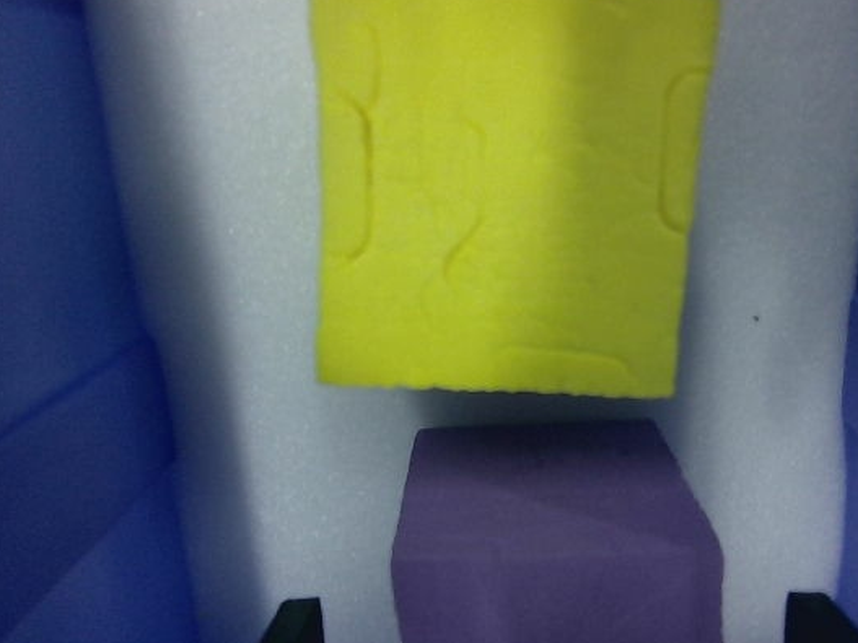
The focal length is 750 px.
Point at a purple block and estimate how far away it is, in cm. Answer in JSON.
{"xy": [559, 570], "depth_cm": 13.9}
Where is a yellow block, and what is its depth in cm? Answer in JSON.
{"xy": [510, 188], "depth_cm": 12.8}
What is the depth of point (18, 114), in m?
0.15
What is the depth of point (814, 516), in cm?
19.8
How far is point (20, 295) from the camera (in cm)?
15.4
